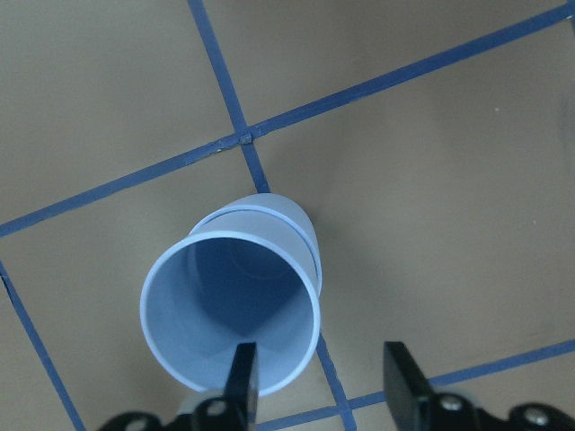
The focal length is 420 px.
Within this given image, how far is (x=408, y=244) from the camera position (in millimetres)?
315

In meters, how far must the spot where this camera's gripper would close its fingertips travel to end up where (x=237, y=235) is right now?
0.063

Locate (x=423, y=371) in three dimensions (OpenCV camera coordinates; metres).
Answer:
(0.108, 0.125, 0.335)

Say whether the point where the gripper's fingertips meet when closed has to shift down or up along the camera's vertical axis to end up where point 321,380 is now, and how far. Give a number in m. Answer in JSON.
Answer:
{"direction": "down", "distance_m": 0.079}

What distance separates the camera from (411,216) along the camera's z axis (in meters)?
0.311

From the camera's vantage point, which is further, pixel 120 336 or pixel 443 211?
pixel 120 336

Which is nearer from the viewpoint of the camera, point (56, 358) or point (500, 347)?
point (500, 347)

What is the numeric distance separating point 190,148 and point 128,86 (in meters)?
0.064

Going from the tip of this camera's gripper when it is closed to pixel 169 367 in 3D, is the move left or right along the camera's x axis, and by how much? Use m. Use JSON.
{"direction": "left", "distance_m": 0.067}

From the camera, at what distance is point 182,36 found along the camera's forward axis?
30.0 centimetres

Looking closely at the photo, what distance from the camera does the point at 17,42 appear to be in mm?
312

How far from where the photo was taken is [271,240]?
0.612 feet

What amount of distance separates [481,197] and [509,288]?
7.5 centimetres

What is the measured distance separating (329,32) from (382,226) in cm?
14.4

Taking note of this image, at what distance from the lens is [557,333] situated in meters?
0.317

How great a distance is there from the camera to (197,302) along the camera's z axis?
9.26 inches

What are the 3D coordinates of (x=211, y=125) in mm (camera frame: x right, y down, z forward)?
(-58, -67, 311)

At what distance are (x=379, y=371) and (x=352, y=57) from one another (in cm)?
24.3

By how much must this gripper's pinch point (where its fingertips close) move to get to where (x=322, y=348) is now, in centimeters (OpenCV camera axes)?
(1.5, 5.1, 18.0)

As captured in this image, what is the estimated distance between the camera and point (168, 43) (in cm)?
30.2

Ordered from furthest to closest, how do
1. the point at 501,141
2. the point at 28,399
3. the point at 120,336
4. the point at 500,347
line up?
1. the point at 28,399
2. the point at 120,336
3. the point at 500,347
4. the point at 501,141

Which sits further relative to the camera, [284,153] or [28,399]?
[28,399]

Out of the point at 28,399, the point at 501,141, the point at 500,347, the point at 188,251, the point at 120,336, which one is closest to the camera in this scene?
the point at 188,251

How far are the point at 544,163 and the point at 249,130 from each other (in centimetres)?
21.1

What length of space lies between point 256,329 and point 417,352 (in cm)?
15.6

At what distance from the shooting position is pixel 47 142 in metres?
0.327

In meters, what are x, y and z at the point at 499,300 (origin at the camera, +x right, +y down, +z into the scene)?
(0.160, 0.064, 0.317)
